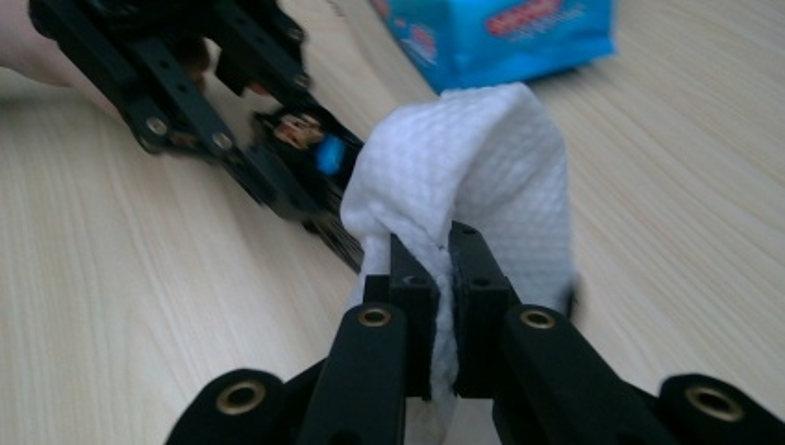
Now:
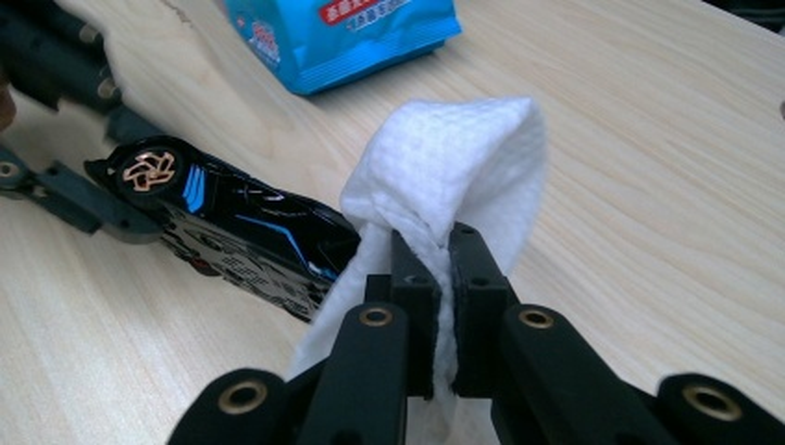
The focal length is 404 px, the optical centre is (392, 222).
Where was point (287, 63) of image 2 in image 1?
[444, 67]
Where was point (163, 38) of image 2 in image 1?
[321, 29]
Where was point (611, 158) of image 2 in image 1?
[766, 201]
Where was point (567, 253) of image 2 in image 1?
[710, 291]
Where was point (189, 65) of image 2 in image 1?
[344, 57]
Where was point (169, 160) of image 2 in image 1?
moved
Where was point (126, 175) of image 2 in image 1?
moved
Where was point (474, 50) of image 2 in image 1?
[620, 72]
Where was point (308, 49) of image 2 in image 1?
[470, 56]
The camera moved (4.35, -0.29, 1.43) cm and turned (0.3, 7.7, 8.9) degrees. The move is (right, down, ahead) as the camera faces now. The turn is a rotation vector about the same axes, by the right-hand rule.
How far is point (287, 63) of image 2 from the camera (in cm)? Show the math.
In image 1: (444, 67)
Lens distortion: small
With the camera's turn undone = (444, 67) rotated by (-0.3, -7.7, -8.9) degrees = (365, 68)
Shift in x = 365 - 287 = 78 px
Pixels from centre = 365 - 392 = -27 px
Depth = (focal length × move right - pixels from centre × move ahead) / shift = (404 × 4.35 - (-27) × 1.43) / 78 = (1757.4 - (-38.61)) / 78 = 1796.01 / 78 = 23.0 cm
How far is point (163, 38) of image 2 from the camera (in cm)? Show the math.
In image 1: (321, 29)
Lens distortion: small
With the camera's turn undone = (321, 29) rotated by (-0.3, -7.7, -8.9) degrees = (233, 42)
Shift in x = 233 - 163 = 70 px
Pixels from centre = 233 - 392 = -159 px
Depth = (focal length × move right - pixels from centre × move ahead) / shift = (404 × 4.35 - (-159) × 1.43) / 70 = (1757.4 - (-227.37)) / 70 = 1984.77 / 70 = 28.4 cm
